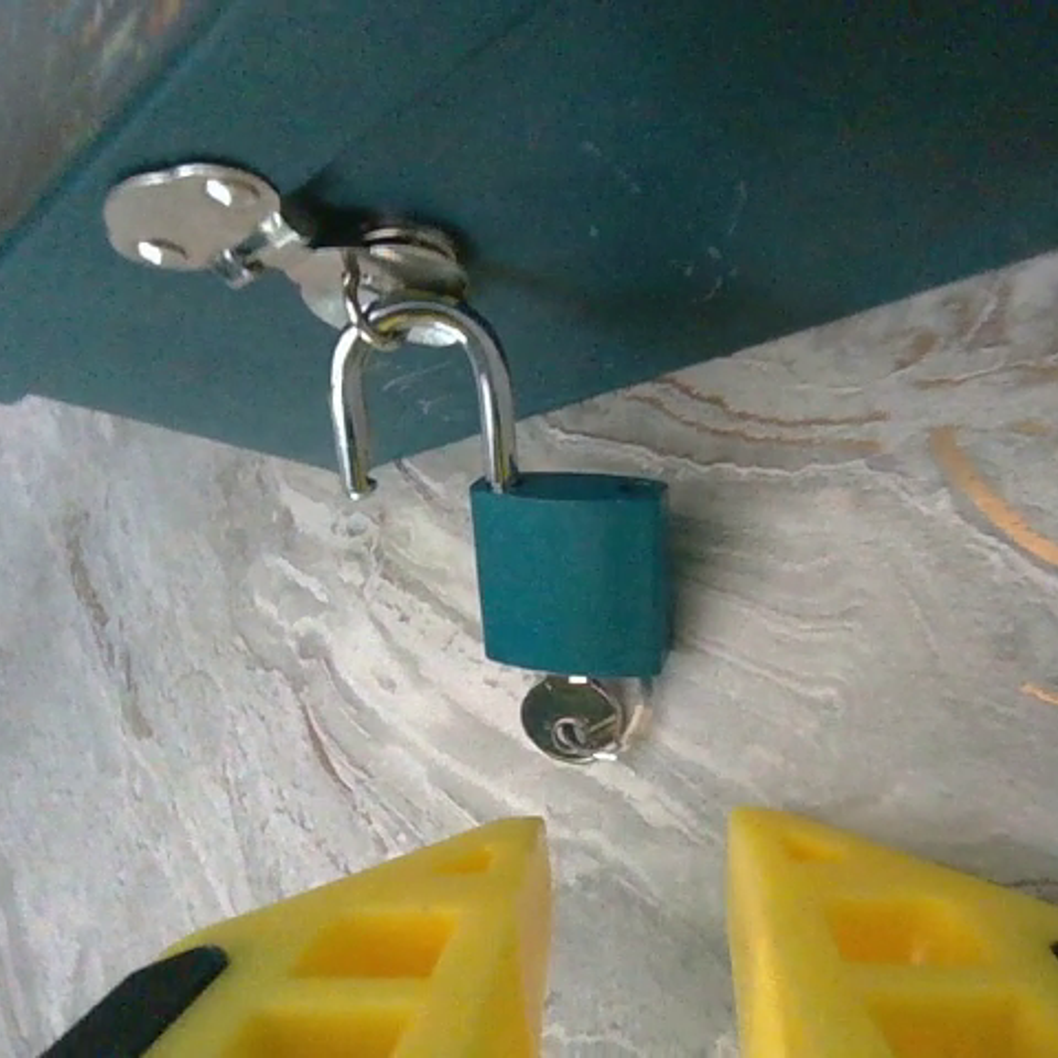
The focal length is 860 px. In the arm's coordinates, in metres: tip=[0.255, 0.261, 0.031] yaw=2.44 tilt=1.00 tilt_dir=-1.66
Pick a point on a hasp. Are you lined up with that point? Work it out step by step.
Hasp: pixel (371, 261)
Going straight down, the gripper lands at: (726, 849)
Offset right in the image: about -0.004 m
Offset up in the image: about 0.059 m
Image right, in the arm's axes = (cos(yaw), sin(yaw)) = (cos(2.44), sin(2.44)) = (-0.764, 0.645)
Image up, in the arm's axes = (-sin(yaw), cos(yaw)) = (-0.645, -0.764)
Move = offset right * image right + offset up * image up = -0.004 * (-0.764, 0.645) + 0.059 * (-0.645, -0.764) = (-0.035, -0.048) m
Target = tip + move = (0.255, 0.261) + (-0.035, -0.048) = (0.220, 0.213) m
Length of the move = sqrt((-0.035)^2 + (-0.048)^2) = 0.059 m
Lined up (within 0.02 m)? 0.059 >= 0.02, so no
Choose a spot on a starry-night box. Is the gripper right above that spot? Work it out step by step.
Starry-night box: pixel (801, 155)
Going straight down, the gripper lands at: (726, 849)
Offset right in the image: about 0.036 m
Offset up in the image: about 0.062 m
Image right, in the arm's axes = (cos(yaw), sin(yaw)) = (cos(2.44), sin(2.44)) = (-0.764, 0.645)
Image up, in the arm's axes = (-sin(yaw), cos(yaw)) = (-0.645, -0.764)
Move = offset right * image right + offset up * image up = 0.036 * (-0.764, 0.645) + 0.062 * (-0.645, -0.764) = (-0.067, -0.024) m
Target = tip + move = (0.255, 0.261) + (-0.067, -0.024) = (0.188, 0.237) m
Length of the move = sqrt((-0.067)^2 + (-0.024)^2) = 0.071 m
Lined up (within 0.02 m)? 0.071 >= 0.02, so no
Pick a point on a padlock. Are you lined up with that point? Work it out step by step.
Padlock: pixel (565, 578)
Going straight down, the gripper lands at: (726, 849)
Offset right in the image: about -0.007 m
Offset up in the image: about 0.031 m
Image right, in the arm's axes = (cos(yaw), sin(yaw)) = (cos(2.44), sin(2.44)) = (-0.764, 0.645)
Image up, in the arm's axes = (-sin(yaw), cos(yaw)) = (-0.645, -0.764)
Move = offset right * image right + offset up * image up = -0.007 * (-0.764, 0.645) + 0.031 * (-0.645, -0.764) = (-0.015, -0.028) m
Target = tip + move = (0.255, 0.261) + (-0.015, -0.028) = (0.240, 0.233) m
Length of the move = sqrt((-0.015)^2 + (-0.028)^2) = 0.032 m
Lined up (within 0.02 m)? 0.032 >= 0.02, so no
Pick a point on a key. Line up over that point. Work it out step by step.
Key: pixel (578, 719)
Going straight down, the gripper lands at: (726, 849)
Offset right in the image: about -0.021 m
Offset up in the image: about 0.017 m
Image right, in the arm's axes = (cos(yaw), sin(yaw)) = (cos(2.44), sin(2.44)) = (-0.764, 0.645)
Image up, in the arm's axes = (-sin(yaw), cos(yaw)) = (-0.645, -0.764)
Move = offset right * image right + offset up * image up = -0.021 * (-0.764, 0.645) + 0.017 * (-0.645, -0.764) = (0.005, -0.027) m
Target = tip + move = (0.255, 0.261) + (0.005, -0.027) = (0.260, 0.234) m
Length of the move = sqrt(0.005^2 + (-0.027)^2) = 0.027 m
Lined up already (within 0.02 m)? 0.027 >= 0.02, so no
